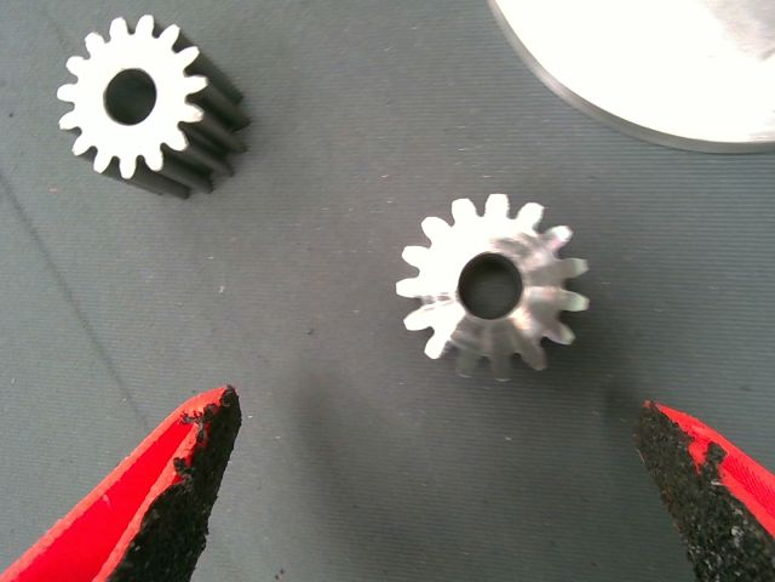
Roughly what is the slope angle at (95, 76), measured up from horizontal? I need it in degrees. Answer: Around 0 degrees.
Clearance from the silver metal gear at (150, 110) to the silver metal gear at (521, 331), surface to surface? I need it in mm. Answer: Around 57 mm.
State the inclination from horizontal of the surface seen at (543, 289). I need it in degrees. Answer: Around 2 degrees.
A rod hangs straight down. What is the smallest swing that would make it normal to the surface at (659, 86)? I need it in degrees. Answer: Around 2 degrees.
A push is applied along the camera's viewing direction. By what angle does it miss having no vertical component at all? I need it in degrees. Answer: Around 81 degrees.
